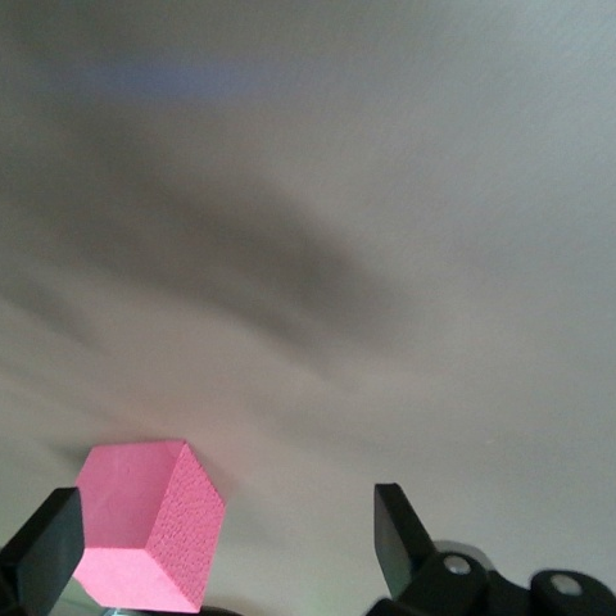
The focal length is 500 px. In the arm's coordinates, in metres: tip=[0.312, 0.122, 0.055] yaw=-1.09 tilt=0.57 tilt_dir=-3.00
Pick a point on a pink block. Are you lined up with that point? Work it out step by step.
Pink block: at (152, 503)
Spot straight below the gripper: (263, 370)
Error right in the picture ≈ -0.044 m
Error up in the picture ≈ -0.059 m
Picture right, in the arm's axes = (cos(yaw), sin(yaw)) = (cos(-1.09), sin(-1.09)) = (0.462, -0.887)
Picture up, in the arm's axes = (-sin(yaw), cos(yaw)) = (0.887, 0.462)
Move = error right × picture right + error up × picture up = -0.044 × (0.462, -0.887) + (-0.059) × (0.887, 0.462) = (-0.073, 0.012) m
Target = tip + move = (0.312, 0.122) + (-0.073, 0.012) = (0.239, 0.134) m
Length of the move = √((-0.073)² + 0.012²) = 0.074 m
Lined up (within 0.02 m)? 0.074 ≥ 0.02, so no
